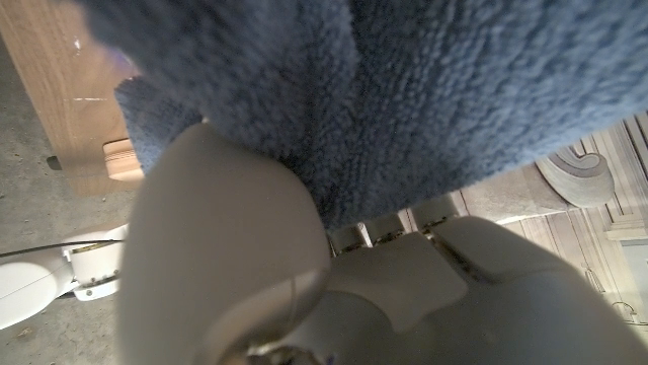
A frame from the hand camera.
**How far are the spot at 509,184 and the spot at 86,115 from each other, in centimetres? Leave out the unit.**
77.7

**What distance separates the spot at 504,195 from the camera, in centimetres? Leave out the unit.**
56.2

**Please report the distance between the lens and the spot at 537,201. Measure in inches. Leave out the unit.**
20.7

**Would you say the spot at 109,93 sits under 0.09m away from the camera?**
nope

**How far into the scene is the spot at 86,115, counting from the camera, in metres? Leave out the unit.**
0.236

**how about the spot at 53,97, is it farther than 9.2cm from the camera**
yep

